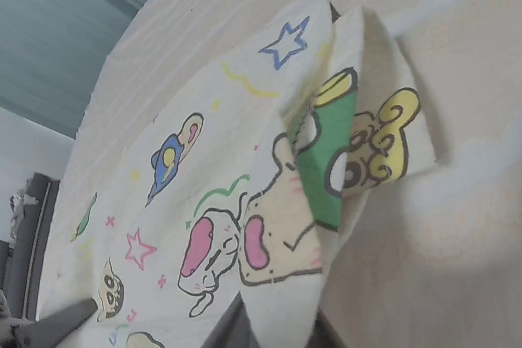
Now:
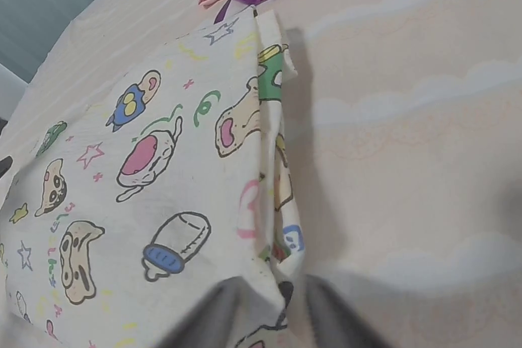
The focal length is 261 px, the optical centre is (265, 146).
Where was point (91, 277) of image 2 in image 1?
moved
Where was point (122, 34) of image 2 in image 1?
out of view
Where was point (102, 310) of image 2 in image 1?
out of view
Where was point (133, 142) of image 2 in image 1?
moved
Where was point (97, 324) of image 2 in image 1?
out of view
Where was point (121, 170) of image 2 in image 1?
moved
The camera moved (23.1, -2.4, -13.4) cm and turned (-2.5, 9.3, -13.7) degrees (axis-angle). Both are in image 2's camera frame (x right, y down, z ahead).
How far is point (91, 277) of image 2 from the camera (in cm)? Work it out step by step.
Match in image 1: it moved, so can't triangulate
Depth by eye ~ 10.2 cm
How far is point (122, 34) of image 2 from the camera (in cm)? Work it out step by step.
Match in image 1: out of view, so can't triangulate
Depth by eye ~ 40.1 cm
